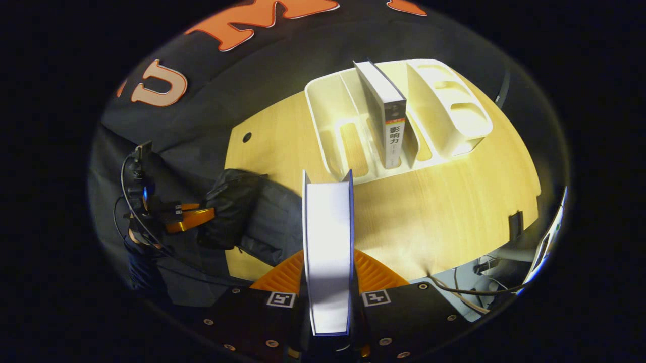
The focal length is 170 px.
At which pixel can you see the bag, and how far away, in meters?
(253,217), 0.469 meters

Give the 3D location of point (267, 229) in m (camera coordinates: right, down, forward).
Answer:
(-0.172, 0.152, 0.459)

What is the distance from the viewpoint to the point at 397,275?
8.6cm

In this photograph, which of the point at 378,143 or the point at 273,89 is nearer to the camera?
the point at 378,143

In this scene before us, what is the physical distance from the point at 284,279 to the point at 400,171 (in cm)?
36.0

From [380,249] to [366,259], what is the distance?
261 millimetres

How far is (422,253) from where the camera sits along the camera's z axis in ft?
0.959

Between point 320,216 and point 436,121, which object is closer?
point 320,216

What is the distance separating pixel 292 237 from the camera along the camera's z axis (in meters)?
0.420

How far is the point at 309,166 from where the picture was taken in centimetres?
47.3

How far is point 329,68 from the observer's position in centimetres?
44.6

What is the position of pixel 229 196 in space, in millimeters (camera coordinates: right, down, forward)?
(-235, 31, 356)

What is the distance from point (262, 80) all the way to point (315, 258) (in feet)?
2.126

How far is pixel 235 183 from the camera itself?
1.194ft

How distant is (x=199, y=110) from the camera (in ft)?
1.566

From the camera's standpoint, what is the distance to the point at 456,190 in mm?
292

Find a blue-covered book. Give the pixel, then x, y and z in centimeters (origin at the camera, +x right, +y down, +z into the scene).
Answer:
(326, 251), at (0.2, 5.3, 10.6)

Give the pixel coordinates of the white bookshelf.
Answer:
(454, 111)

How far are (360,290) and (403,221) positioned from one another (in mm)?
303

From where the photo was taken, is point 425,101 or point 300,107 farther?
point 300,107
